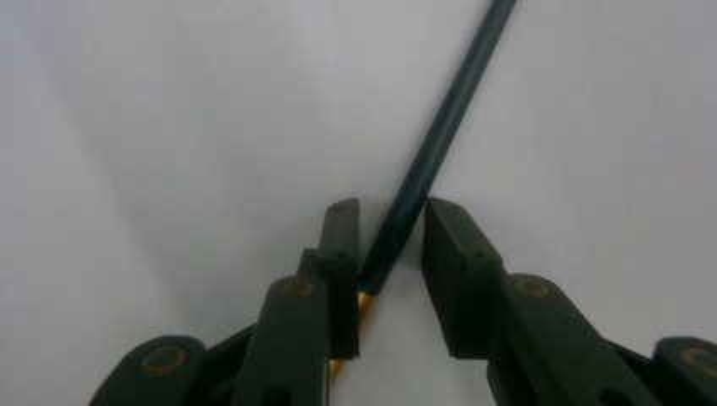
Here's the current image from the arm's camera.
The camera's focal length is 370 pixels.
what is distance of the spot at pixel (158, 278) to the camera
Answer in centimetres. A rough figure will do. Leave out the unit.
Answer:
11
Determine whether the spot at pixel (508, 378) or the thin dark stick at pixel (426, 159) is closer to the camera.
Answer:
spot at pixel (508, 378)
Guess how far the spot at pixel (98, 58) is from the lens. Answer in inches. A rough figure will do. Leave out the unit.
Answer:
4
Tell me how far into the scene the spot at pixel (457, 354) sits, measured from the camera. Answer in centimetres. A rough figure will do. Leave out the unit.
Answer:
7
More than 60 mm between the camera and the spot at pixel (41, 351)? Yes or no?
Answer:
Yes
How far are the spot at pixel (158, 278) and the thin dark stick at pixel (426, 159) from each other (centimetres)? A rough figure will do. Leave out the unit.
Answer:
9
